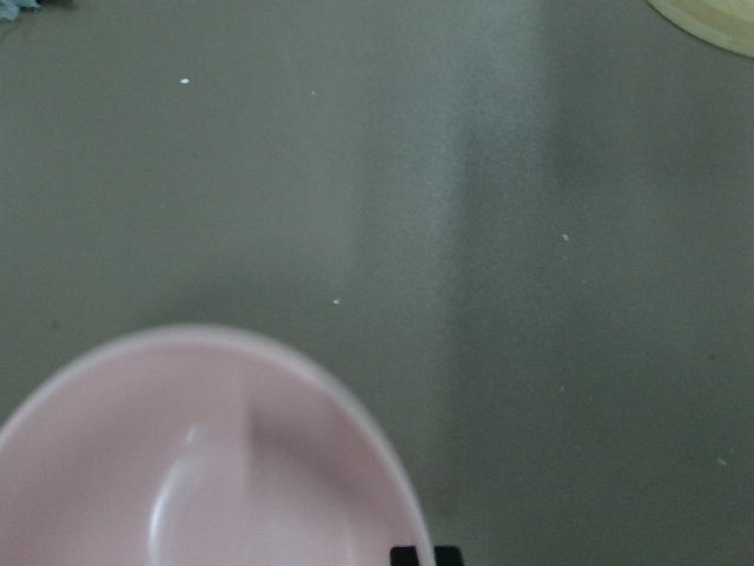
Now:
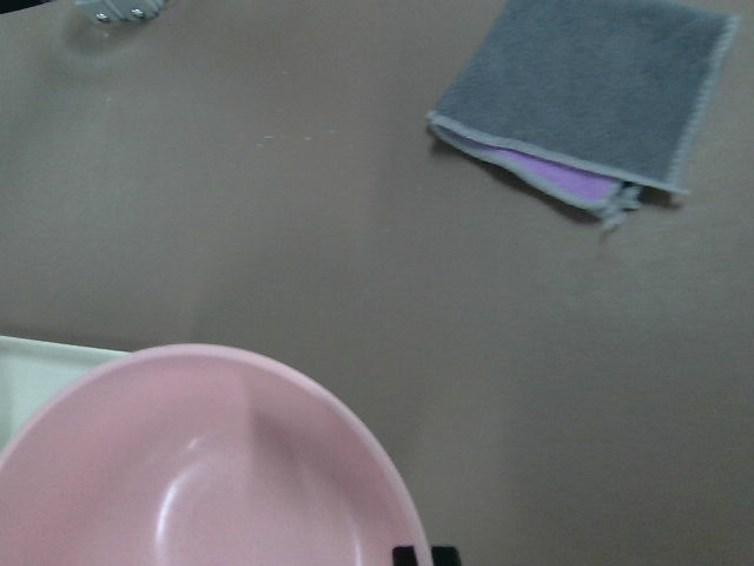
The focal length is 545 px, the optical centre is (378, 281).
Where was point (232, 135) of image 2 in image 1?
out of view
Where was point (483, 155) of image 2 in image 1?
out of view
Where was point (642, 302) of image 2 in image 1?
[11, 93]
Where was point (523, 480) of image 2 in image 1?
out of view
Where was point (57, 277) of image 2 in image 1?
out of view
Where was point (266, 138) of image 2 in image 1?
out of view
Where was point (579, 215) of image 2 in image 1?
out of view
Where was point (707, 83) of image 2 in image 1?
out of view
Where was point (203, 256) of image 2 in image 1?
out of view
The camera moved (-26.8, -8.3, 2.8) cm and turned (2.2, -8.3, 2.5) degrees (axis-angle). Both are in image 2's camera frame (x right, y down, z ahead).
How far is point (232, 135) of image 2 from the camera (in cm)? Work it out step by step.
Same point in image 1: out of view, so can't triangulate
Depth by eye: about 36.2 cm
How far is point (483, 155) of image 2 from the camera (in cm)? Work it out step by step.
Same point in image 1: out of view, so can't triangulate
Depth by eye: about 29.9 cm
